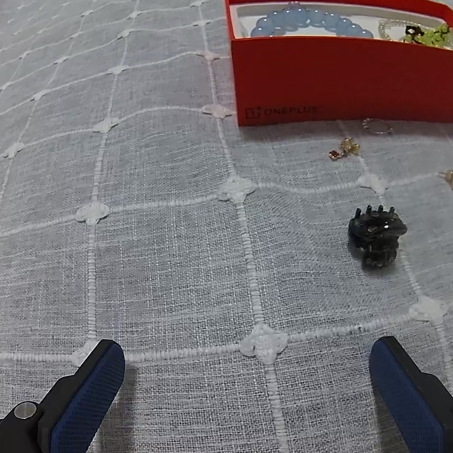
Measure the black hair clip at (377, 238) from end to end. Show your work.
Real size ≈ 2.5 cm
Edge pixels: (377, 208), (377, 267)
Apparent size = 267 − 208 = 59 px
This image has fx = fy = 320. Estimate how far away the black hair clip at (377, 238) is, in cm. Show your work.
Distance from the camera = focal length × real size ÷ apparent size = 320 × 2.5 ÷ 59 = 13.6 cm
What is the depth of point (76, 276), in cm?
13.2
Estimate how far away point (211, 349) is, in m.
0.117
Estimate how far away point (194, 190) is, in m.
0.153
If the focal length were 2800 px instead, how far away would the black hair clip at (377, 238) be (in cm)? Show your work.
Distance from the camera = focal length × real size ÷ apparent size = 2800 × 2.5 ÷ 59 = 118.6 cm
